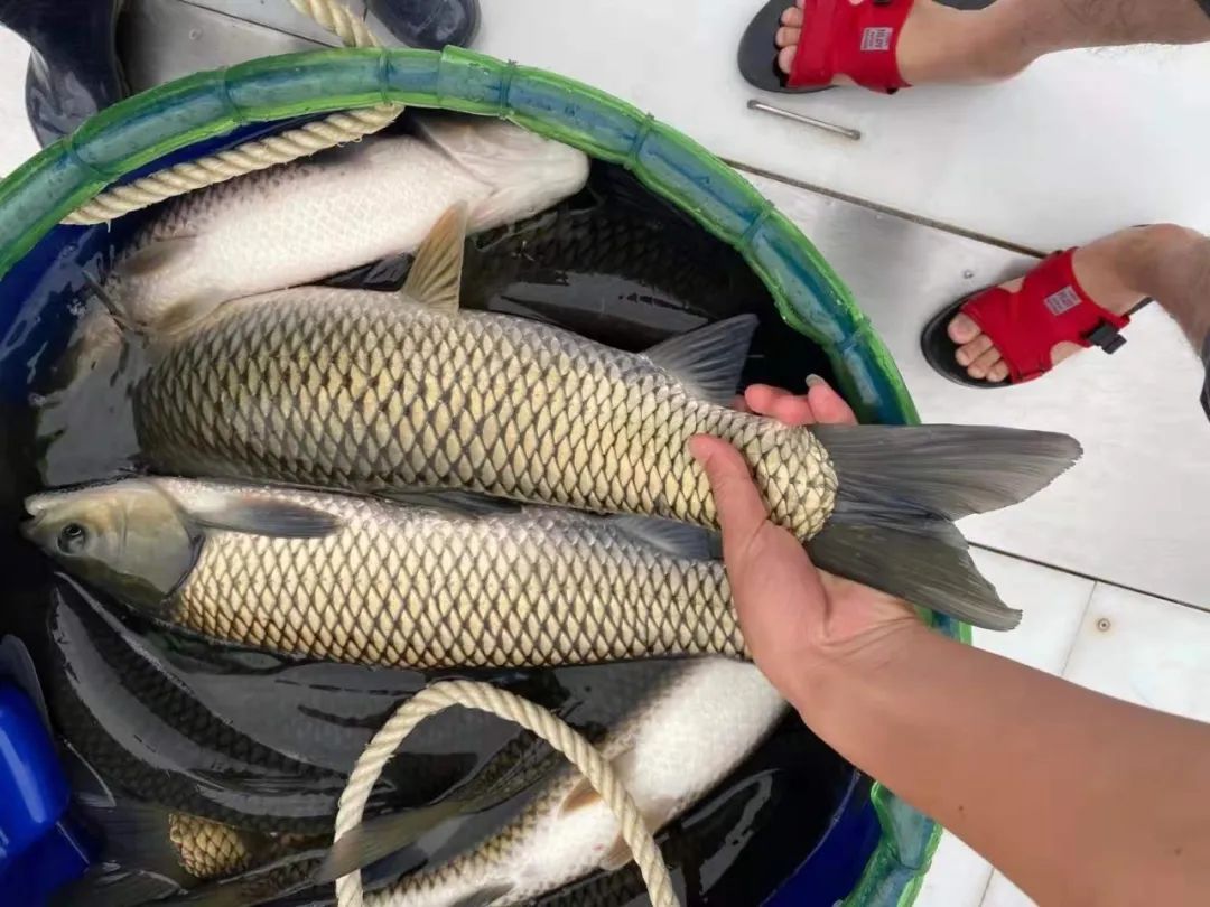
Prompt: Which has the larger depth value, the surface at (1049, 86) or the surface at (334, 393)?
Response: the surface at (1049, 86)

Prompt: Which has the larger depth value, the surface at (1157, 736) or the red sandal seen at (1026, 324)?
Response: the red sandal seen at (1026, 324)

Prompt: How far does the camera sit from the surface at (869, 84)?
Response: 1.43 m

